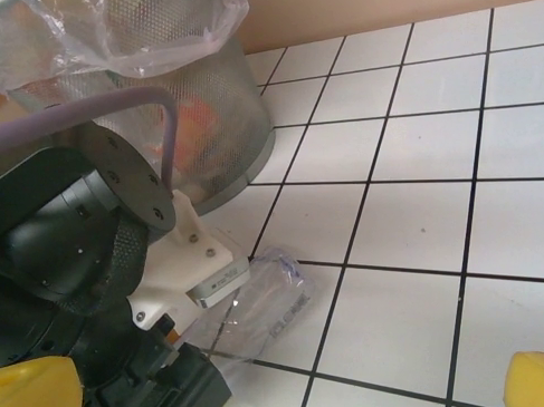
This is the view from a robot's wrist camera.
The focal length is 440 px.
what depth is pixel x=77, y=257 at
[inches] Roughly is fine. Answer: Roughly 7 inches.
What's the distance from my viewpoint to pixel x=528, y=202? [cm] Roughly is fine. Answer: 36 centimetres.
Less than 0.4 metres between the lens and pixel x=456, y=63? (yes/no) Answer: No
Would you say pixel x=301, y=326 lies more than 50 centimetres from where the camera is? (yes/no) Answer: No
